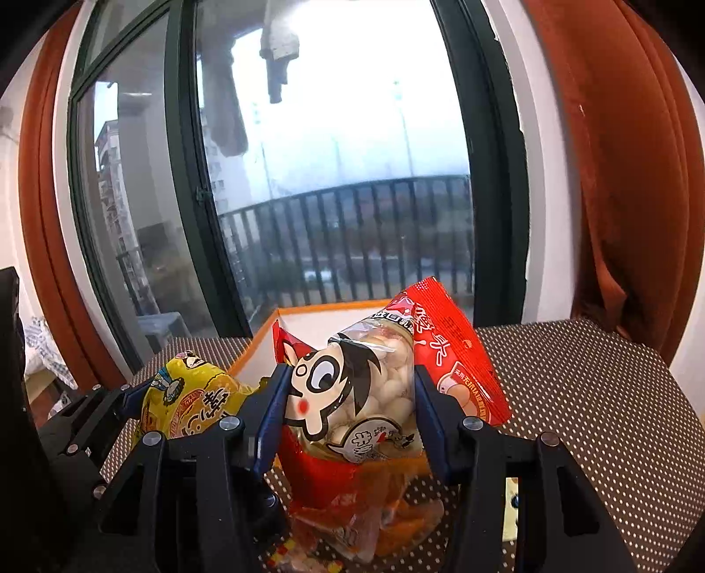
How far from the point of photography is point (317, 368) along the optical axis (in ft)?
0.34

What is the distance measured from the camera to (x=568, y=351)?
379 millimetres

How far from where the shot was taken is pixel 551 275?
0.47 m

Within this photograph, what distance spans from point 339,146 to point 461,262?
1.397 ft

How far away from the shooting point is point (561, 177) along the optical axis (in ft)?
1.25

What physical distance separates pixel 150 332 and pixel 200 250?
1083 millimetres

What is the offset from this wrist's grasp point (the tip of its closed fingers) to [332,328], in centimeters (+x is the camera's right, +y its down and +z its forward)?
(-3.5, 0.9, 33.5)

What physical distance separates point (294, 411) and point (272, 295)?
0.74 meters

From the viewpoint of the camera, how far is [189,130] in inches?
22.08

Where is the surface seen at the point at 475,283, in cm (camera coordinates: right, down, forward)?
(32.4, -5.0, 65.9)

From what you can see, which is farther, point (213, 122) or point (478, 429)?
point (213, 122)

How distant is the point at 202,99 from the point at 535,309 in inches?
42.00

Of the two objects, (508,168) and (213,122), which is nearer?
(508,168)

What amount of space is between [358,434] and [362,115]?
66.3 centimetres

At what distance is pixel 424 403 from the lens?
90 mm

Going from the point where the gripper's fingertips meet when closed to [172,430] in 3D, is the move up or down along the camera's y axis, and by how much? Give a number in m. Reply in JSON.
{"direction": "down", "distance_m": 0.029}

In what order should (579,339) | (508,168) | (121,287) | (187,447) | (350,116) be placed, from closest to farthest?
(187,447), (579,339), (508,168), (350,116), (121,287)

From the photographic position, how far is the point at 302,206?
26.13 inches

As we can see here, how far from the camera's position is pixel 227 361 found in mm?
543

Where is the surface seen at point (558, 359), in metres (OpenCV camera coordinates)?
(0.365, 0.101, 0.372)

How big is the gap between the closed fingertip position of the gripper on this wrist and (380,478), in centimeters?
18.6

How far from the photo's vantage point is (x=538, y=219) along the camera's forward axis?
0.46m

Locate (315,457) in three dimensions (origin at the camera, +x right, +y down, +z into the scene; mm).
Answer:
(-14, 60, 92)

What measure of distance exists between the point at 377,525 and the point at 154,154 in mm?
1296

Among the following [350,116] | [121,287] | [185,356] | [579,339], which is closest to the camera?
[185,356]

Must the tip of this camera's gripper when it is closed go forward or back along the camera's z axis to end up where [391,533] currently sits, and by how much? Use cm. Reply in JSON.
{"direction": "forward", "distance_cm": 4.7}

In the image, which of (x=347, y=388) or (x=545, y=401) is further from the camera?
(x=545, y=401)
